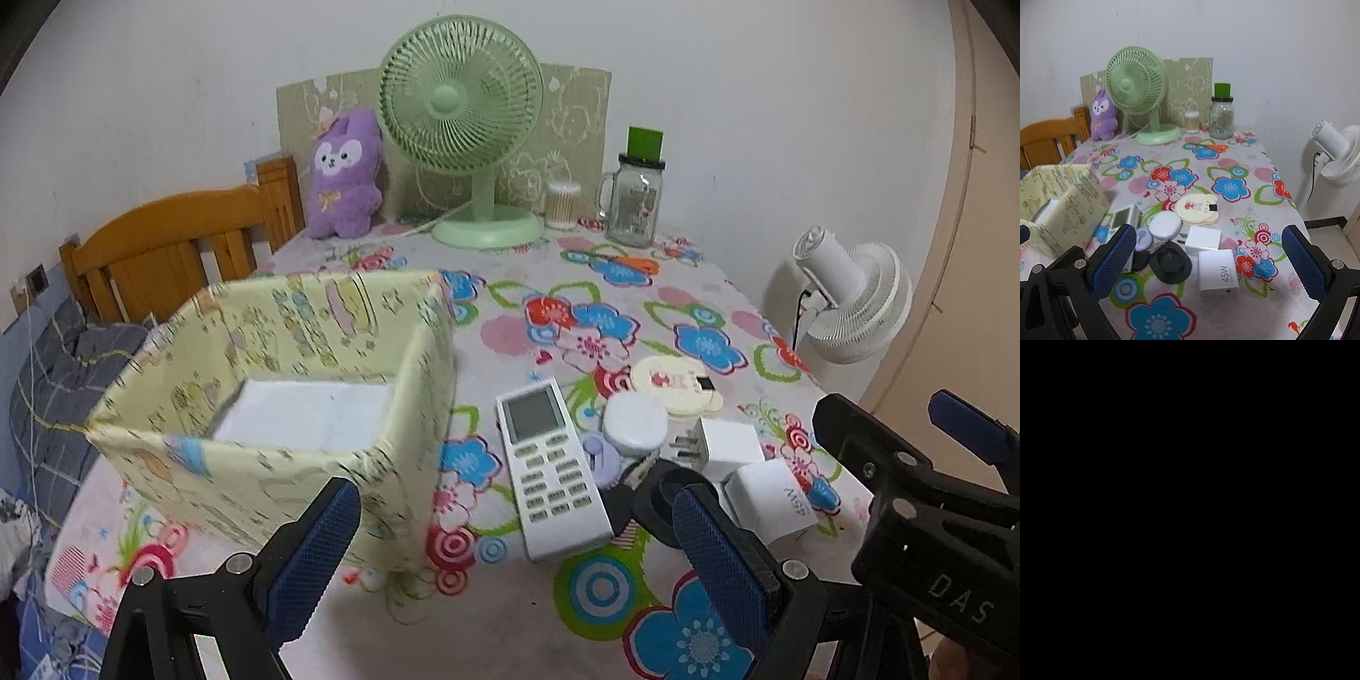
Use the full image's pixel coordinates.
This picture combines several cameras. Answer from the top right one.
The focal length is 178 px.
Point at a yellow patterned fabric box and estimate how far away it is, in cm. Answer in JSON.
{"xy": [1065, 205], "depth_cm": 18.4}
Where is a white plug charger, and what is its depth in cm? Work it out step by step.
Location: (1203, 239)
Endpoints: (1186, 239), (1219, 244)
Apparent size = √((1219 - 1186)² + (244 - 239)²) = 33 px
True size ≈ 4.5 cm
Distance = focal length · true size / apparent size = 178 · 4.5 / 33 = 24.3 cm
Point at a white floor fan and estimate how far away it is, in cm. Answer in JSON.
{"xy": [1342, 153], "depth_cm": 53.6}
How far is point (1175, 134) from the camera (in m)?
0.589
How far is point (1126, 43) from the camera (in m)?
0.495
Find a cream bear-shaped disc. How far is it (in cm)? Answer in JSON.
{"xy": [1197, 210], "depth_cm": 29.6}
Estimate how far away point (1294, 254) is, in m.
0.089
